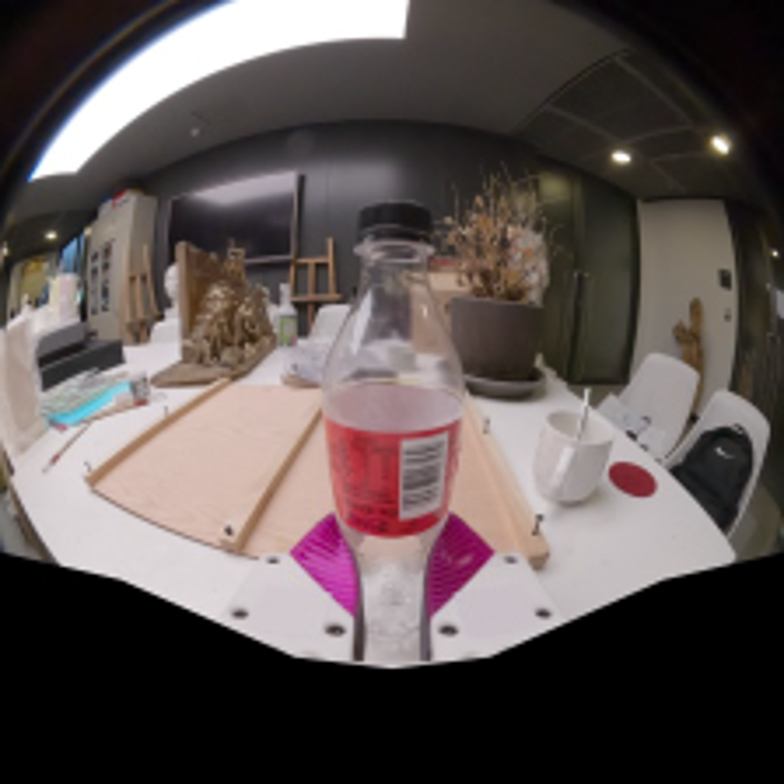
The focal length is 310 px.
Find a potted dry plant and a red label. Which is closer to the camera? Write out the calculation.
Potted dry plant: pixel (502, 239), depth ~ 66.7 cm
Red label: pixel (383, 484), depth ~ 9.4 cm
Comparison: 9.4 < 66.7
Closer to the camera: red label
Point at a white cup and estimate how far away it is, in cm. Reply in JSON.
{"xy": [565, 470], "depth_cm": 25.5}
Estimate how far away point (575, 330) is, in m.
3.000
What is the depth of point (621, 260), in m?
2.699
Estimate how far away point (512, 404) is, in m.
0.594
